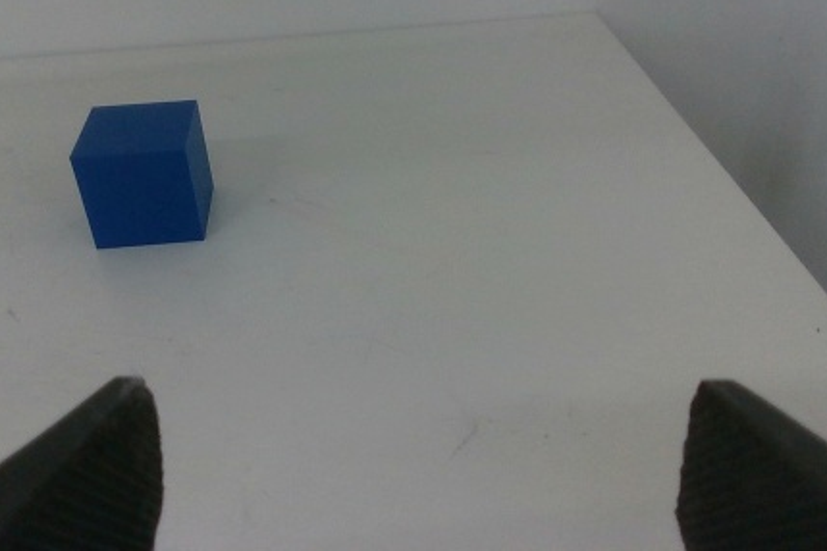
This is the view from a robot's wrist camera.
**Question:** The blue cube at 143,176 - right of the hand or not?
a: Yes b: No
**Answer:** b

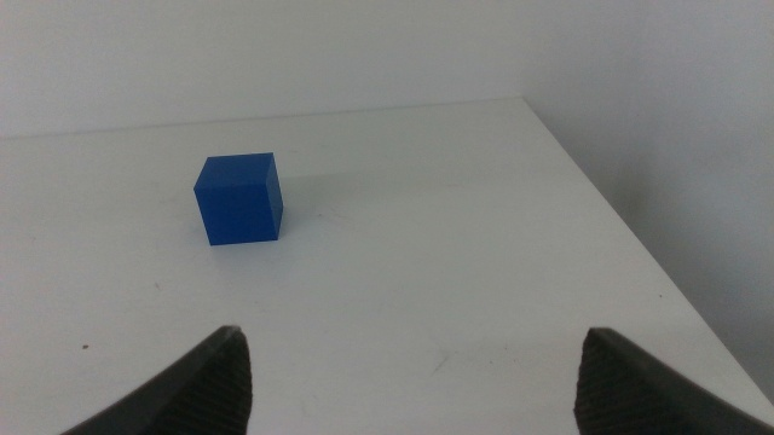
**Question:** The blue cube at 240,198 - right of the hand or not?
a: No b: Yes
**Answer:** a

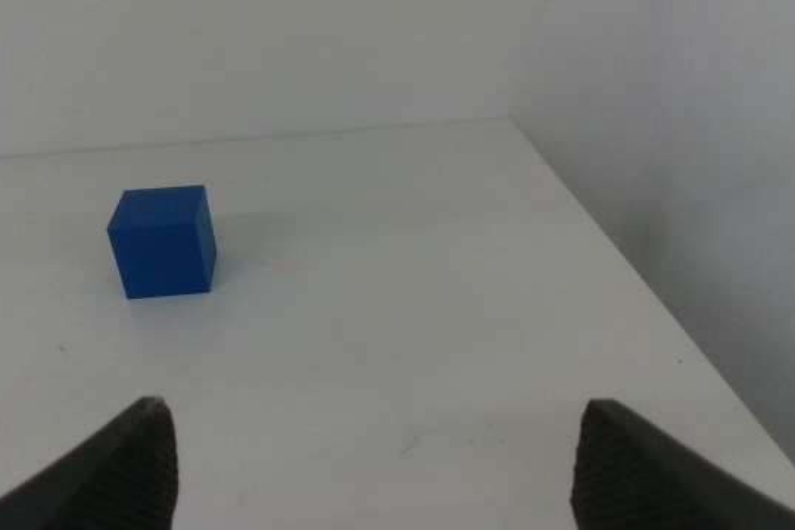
**Question:** The blue cube at 162,239 - right of the hand or not?
a: Yes b: No
**Answer:** b

